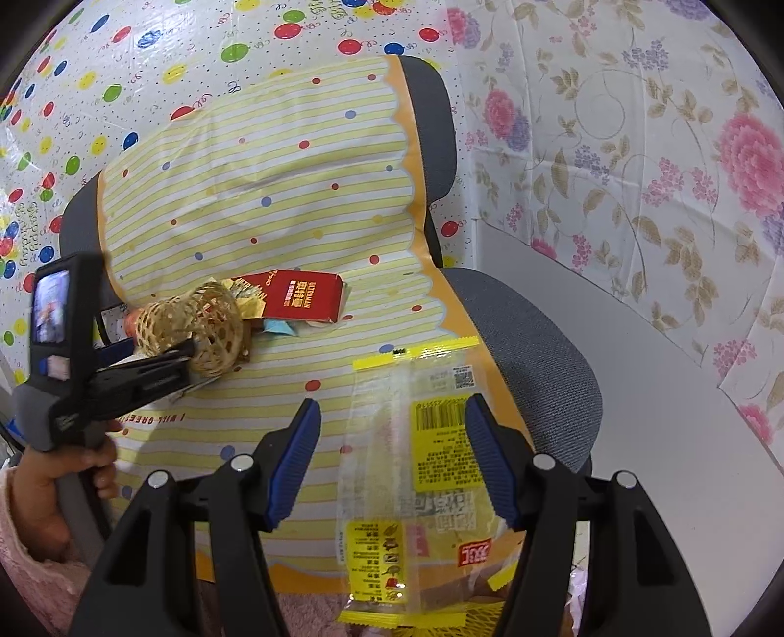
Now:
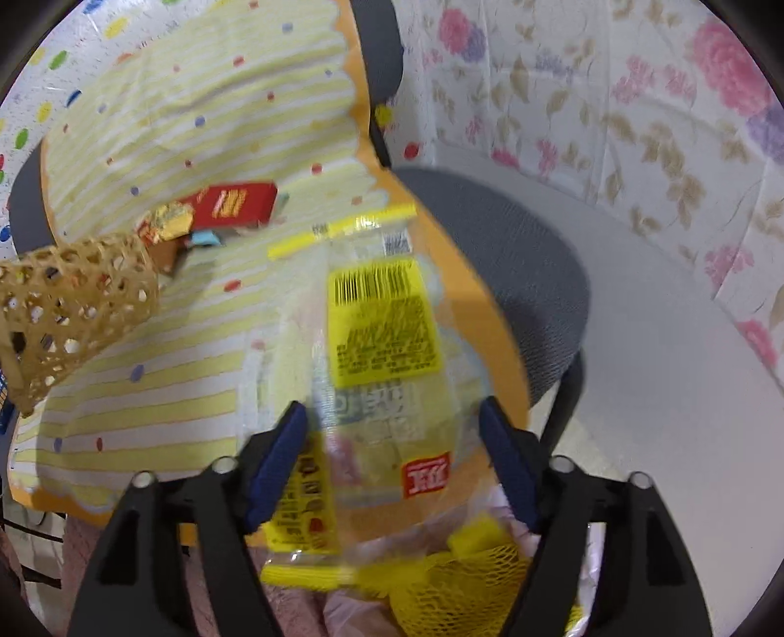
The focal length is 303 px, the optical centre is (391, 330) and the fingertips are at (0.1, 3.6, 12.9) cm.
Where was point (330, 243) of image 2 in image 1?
[410, 369]
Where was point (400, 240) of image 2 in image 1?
[466, 372]
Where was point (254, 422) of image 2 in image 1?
[351, 510]
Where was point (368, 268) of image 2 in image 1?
[442, 400]
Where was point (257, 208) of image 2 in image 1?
[326, 303]
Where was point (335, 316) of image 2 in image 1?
[417, 439]
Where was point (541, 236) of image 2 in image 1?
[570, 361]
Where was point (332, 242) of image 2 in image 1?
[412, 368]
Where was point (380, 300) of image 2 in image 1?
[451, 429]
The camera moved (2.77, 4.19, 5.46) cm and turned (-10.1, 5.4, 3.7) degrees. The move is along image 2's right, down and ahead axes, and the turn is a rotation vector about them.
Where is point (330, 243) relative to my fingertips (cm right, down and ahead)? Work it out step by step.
Match in image 1: (410, 369)
Lens distortion: small
Without the rotation = (410, 369) rotated by (10.1, -5.4, -3.7) degrees = (382, 315)
Parallax in y = 315 - 243 = 72 px
Pixels from centre = 315 - 330 = -15 px
Depth = (focal length * move down - pixels from centre * move ahead) / parallax = (303 * 4.19 - (-15) * 5.46) / 72 = (1269.57 - (-81.9)) / 72 = 1351.47 / 72 = 18.8 cm
Right of the camera ≈ -3.9 cm
Down from the camera ≈ -5.7 cm
From the fingertips = (right, down, depth) - fingertips = (-3.9, -5.7, 18.8) - (0.1, 3.6, 12.9) = (-4.0, -9.3, 5.9) cm
Between the fingers? no
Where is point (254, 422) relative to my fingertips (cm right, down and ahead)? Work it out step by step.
Match in image 1: (351, 510)
Lens distortion: too large to triangulate
Estimated depth ≈ 12.3 cm
Right of the camera ≈ -6.2 cm
Down from the camera ≈ 4.1 cm
From the fingertips = (right, down, depth) - fingertips = (-6.2, 4.1, 12.3) - (0.1, 3.6, 12.9) = (-6.3, 0.5, -0.6) cm
Between the fingers? no
